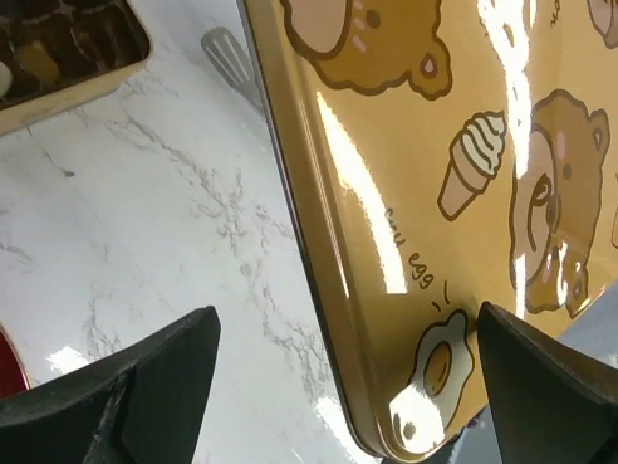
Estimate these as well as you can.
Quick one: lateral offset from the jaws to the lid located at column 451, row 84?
Roughly 1.2 in to the right for the lid located at column 451, row 84.
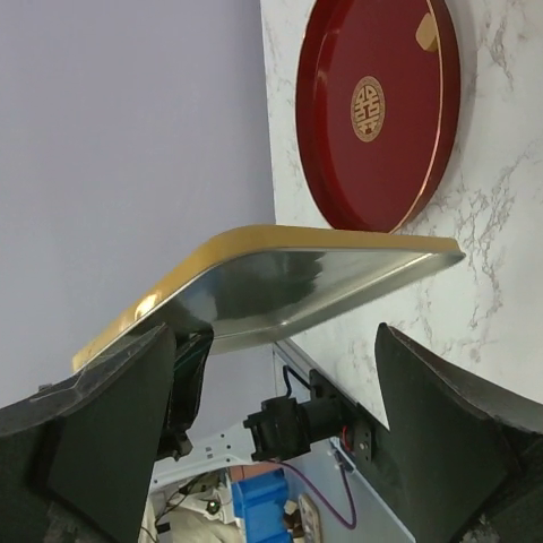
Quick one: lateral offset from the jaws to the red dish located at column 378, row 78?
Roughly 4.4 in to the right for the red dish located at column 378, row 78.
